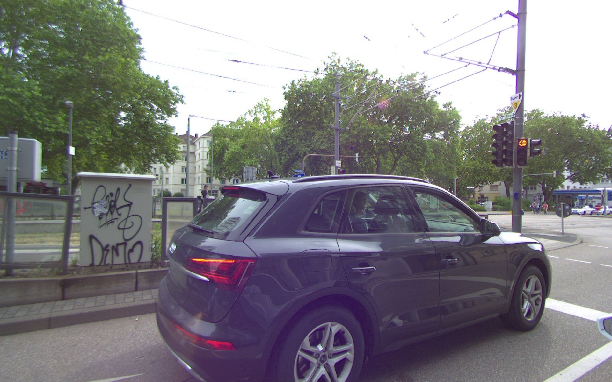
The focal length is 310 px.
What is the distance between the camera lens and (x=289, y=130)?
47.0m

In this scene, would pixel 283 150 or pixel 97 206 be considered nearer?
pixel 97 206

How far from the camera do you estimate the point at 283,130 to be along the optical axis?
149 feet

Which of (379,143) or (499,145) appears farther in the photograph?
(379,143)

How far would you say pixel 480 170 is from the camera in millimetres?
78532

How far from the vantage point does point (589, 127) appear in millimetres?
60923

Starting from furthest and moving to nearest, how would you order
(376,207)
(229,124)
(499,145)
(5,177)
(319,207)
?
1. (229,124)
2. (499,145)
3. (5,177)
4. (376,207)
5. (319,207)

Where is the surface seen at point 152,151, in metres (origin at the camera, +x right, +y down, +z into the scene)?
(-17.73, -4.59, 35.61)

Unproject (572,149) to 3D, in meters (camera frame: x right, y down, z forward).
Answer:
(48.95, -7.80, 58.14)

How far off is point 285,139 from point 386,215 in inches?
1679

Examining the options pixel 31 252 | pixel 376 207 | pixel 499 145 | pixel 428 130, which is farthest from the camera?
pixel 428 130

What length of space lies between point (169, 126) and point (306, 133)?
20.4 meters

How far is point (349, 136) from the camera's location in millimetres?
37016

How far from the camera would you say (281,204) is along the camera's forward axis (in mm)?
2227

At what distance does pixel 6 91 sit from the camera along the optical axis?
1919 centimetres

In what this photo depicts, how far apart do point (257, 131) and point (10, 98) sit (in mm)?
46041

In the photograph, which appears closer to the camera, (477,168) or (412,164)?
(412,164)

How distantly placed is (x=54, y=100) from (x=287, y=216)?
92.9 feet

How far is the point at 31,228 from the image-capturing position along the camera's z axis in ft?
33.7

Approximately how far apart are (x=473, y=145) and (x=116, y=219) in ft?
275

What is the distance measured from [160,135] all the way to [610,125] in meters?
79.8

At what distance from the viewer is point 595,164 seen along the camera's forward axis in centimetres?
5822

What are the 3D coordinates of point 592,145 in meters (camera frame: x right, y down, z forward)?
(56.84, -9.24, 62.88)
